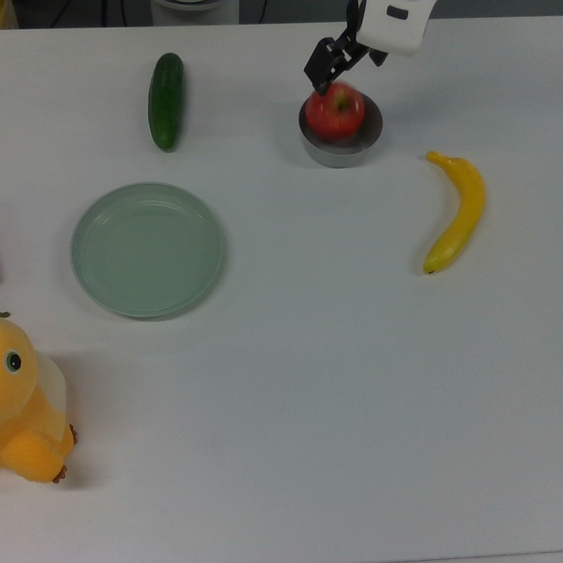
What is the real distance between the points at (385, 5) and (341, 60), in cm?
14.0
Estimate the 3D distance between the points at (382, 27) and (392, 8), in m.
0.022
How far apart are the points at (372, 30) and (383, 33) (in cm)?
1.1
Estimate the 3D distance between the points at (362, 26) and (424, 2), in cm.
6.7
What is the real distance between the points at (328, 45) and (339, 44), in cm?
1.5
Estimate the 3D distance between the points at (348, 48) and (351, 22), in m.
0.032
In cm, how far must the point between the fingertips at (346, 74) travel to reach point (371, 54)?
4.4
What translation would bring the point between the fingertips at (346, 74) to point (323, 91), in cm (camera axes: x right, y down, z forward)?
-3.3, 2.9, -2.3
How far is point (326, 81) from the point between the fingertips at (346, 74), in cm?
5.7
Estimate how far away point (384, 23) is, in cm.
69.0
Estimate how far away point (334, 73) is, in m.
0.835
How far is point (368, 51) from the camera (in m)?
0.812
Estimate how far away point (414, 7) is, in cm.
69.3
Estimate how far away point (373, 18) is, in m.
0.690
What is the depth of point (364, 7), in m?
0.693
